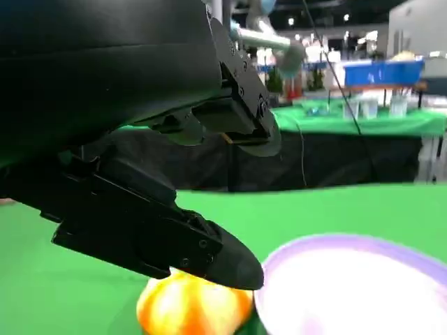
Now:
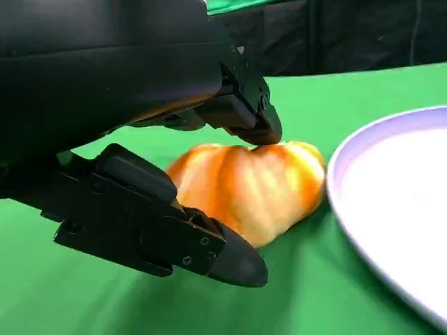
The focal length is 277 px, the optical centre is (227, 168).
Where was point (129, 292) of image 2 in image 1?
out of view
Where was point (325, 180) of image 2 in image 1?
[253, 296]
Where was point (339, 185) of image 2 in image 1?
[262, 298]
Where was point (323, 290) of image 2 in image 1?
out of view
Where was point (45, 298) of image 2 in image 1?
out of view
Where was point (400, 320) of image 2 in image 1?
out of view
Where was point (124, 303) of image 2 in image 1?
out of view
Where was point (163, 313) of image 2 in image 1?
out of view
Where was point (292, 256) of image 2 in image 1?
out of view
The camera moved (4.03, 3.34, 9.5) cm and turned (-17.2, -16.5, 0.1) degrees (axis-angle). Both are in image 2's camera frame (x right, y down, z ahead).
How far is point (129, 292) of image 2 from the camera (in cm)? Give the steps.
Same point in image 1: out of view, so can't triangulate
Estimated depth ~ 15.0 cm
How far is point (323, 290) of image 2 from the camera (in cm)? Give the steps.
Same point in image 1: out of view, so can't triangulate
Estimated depth ~ 13.0 cm
